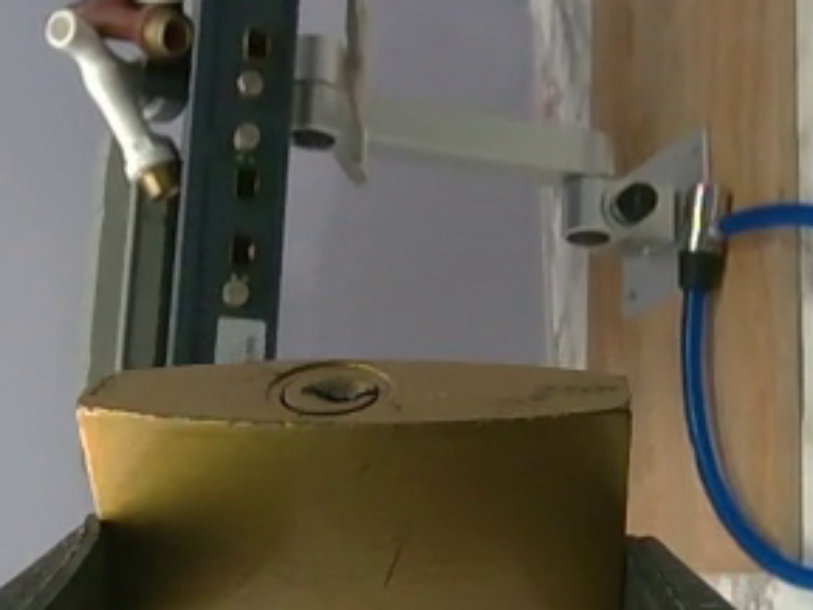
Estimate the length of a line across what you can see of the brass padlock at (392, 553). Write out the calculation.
Actual span ≈ 6.1 cm
Edges: (128, 553), (622, 553)
Span in pixels = 622 − 128 = 494 px
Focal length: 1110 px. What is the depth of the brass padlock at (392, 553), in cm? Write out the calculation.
Depth = focal length × actual span ÷ span in pixels = 1110 × 6.1 ÷ 494 = 13.7 cm
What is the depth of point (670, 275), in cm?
69.0
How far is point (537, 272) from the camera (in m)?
0.916
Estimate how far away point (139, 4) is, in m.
0.590
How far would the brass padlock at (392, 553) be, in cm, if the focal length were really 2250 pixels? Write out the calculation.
Depth = focal length × actual span ÷ span in pixels = 2250 × 6.1 ÷ 494 = 27.8 cm
